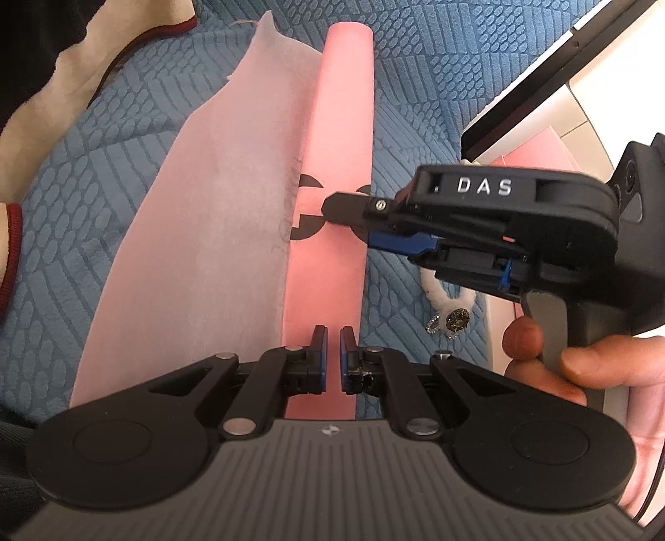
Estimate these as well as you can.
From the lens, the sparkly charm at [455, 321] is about 8.1 in away.
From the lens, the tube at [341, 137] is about 7.0 in away.
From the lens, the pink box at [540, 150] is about 13.3 in away.
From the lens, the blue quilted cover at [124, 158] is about 5.5 in away.
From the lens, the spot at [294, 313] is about 6.1 in away.
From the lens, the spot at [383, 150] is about 10.6 in away.
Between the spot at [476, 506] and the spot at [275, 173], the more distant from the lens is the spot at [275, 173].
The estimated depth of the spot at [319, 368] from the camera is 3.9 in.
